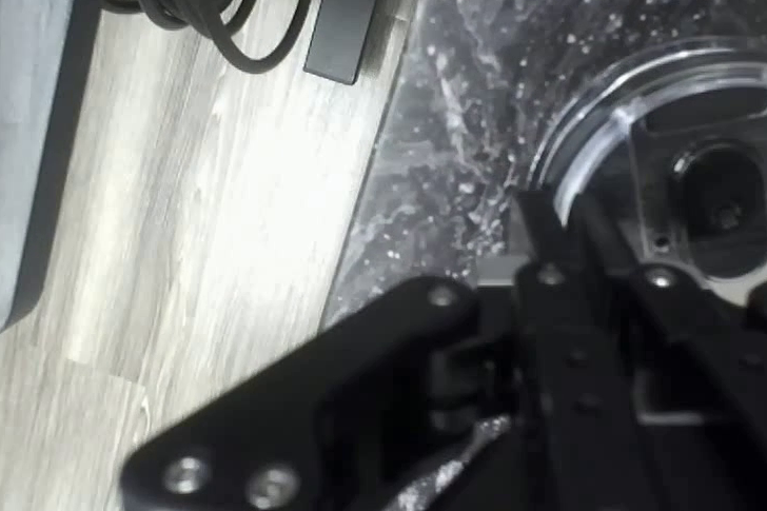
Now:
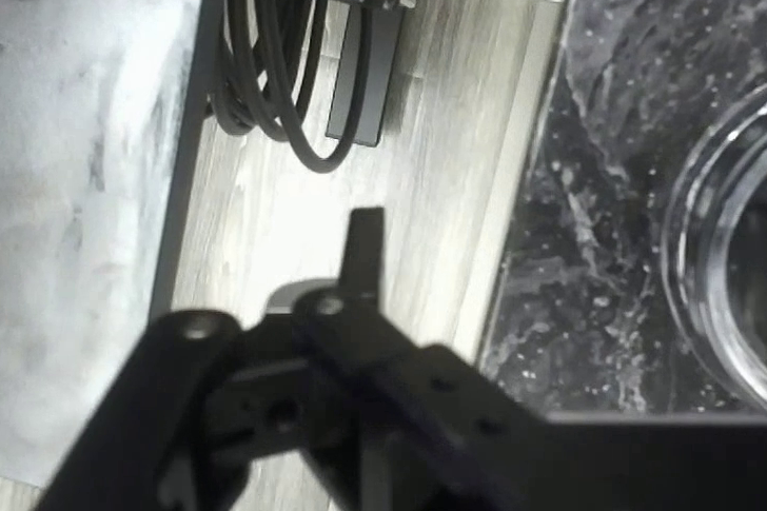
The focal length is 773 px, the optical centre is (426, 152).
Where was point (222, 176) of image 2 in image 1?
[198, 103]
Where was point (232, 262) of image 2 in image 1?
[204, 190]
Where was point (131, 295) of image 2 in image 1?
[22, 154]
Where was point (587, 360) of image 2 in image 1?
[449, 245]
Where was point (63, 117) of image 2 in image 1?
out of view
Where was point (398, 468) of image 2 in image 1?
on the gripper
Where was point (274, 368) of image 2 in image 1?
on the gripper
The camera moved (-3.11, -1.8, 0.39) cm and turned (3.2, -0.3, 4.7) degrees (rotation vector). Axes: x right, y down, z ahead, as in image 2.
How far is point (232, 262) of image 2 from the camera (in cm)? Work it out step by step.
Match in image 1: (204, 190)
Lens distortion: small
Without the rotation = (204, 190) rotated by (-3.2, 0.3, -4.7) degrees = (213, 251)
Shift in x = 213 − 232 = -19 px
Pixels from centre = 213 − 426 = -213 px
Depth = (focal length × move right − pixels from centre × move ahead) / shift = (773 × (-3.11) − (-213) × 0.39) / (-19) = (-2404.03 − (-83.07)) / (-19) = -2320.96 / (-19) = 122.2 cm
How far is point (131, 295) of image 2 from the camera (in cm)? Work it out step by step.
Match in image 1: (22, 154)
Lens distortion: small
Without the rotation = (22, 154) rotated by (-3.2, 0.3, -4.7) degrees = (29, 230)
Shift in x = 29 − 131 = -102 px
Pixels from centre = 29 − 426 = -397 px
Depth = (focal length × move right − pixels from centre × move ahead) / shift = (773 × (-3.11) − (-397) × 0.39) / (-102) = (-2404.03 − (-154.83)) / (-102) = -2249.2 / (-102) = 22.1 cm
